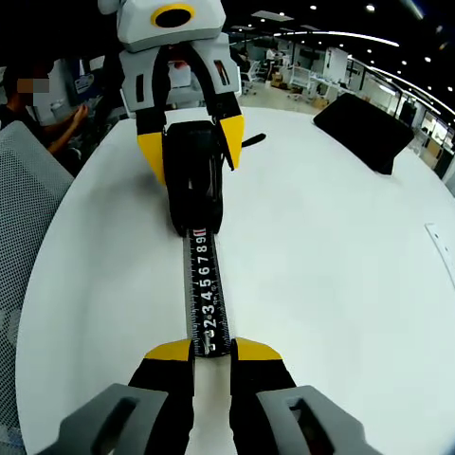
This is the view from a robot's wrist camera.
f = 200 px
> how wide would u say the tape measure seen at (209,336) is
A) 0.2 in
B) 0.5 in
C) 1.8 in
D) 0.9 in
D
